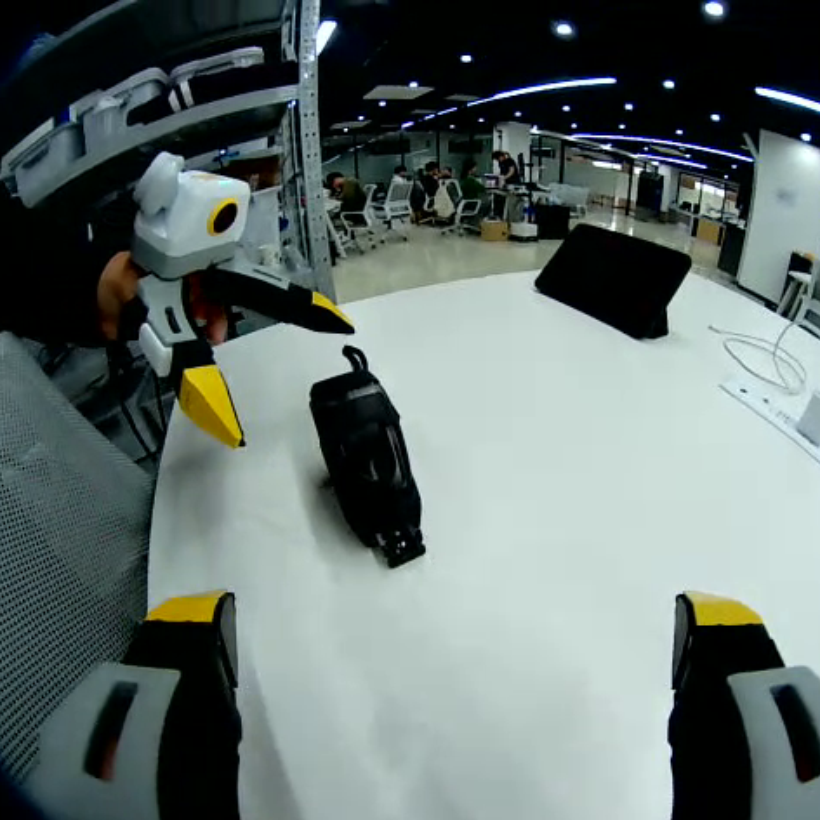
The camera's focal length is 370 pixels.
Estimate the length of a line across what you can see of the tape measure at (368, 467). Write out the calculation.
Real size ~ 11.1 cm
Edges: (345, 375), (393, 565)
Size in the image = sqrt((393 - 345)**2 + (565 - 375)**2) = 196 px
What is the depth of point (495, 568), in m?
0.20
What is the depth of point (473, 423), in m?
0.30
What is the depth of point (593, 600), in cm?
17.8
